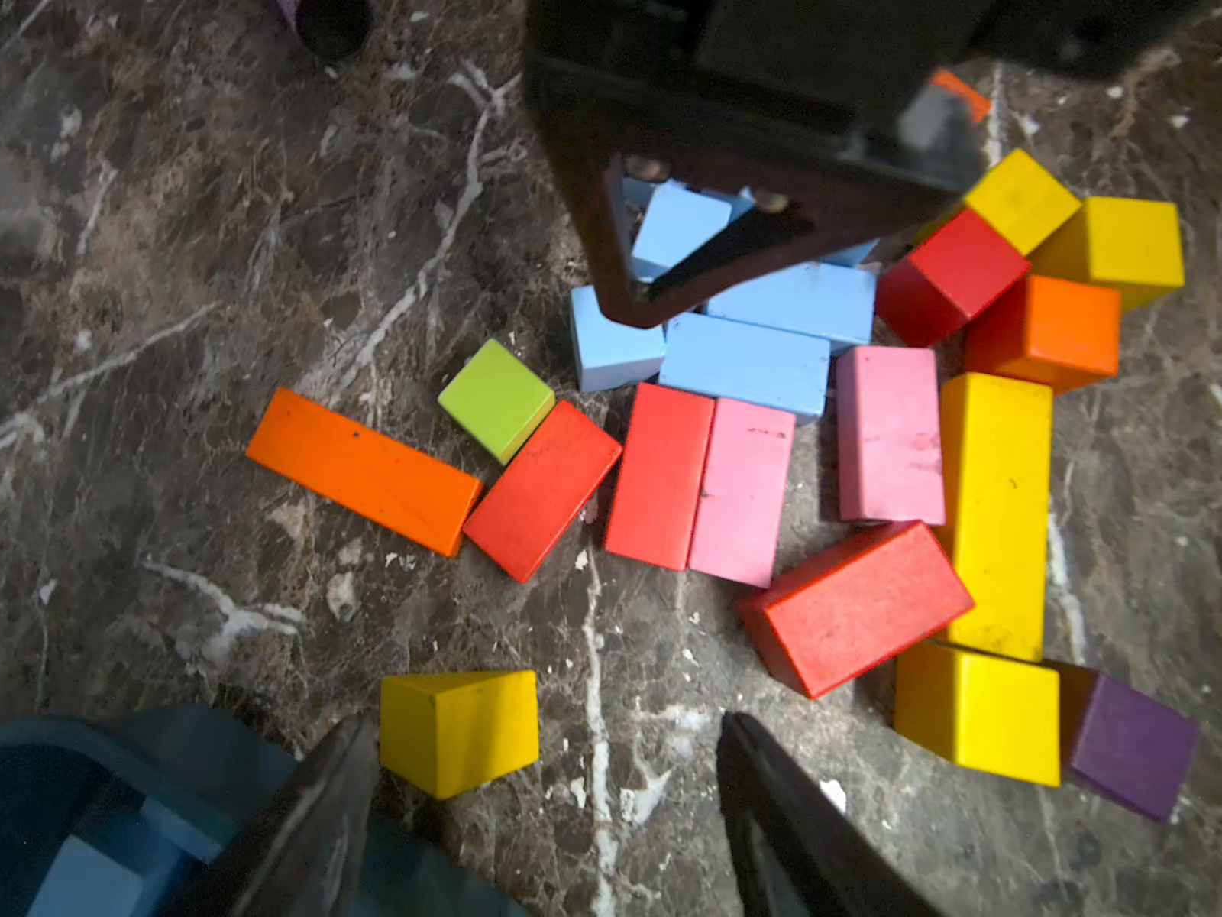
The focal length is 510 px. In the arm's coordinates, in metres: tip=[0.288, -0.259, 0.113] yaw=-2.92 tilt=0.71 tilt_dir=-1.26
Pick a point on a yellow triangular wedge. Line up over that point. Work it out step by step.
Yellow triangular wedge: pixel (460, 730)
Going straight down, the gripper lands at: (558, 655)
Gap right in the image: about -0.031 m
Gap up in the image: about -0.019 m
Image right, in the arm's axes = (cos(yaw), sin(yaw)) = (cos(-2.92), sin(-2.92)) = (-0.976, -0.220)
Image up, in the arm's axes = (-sin(yaw), cos(yaw)) = (0.220, -0.976)
Move = gap right * image right + gap up * image up = -0.031 * (-0.976, -0.220) + (-0.019) * (0.220, -0.976) = (0.026, 0.025) m
Goal = tip + move = (0.288, -0.259) + (0.026, 0.025) = (0.314, -0.234) m
Length of the move = sqrt(0.026^2 + 0.025^2) = 0.036 m
Already lined up (within 0.02 m)? 0.036 >= 0.02, so no
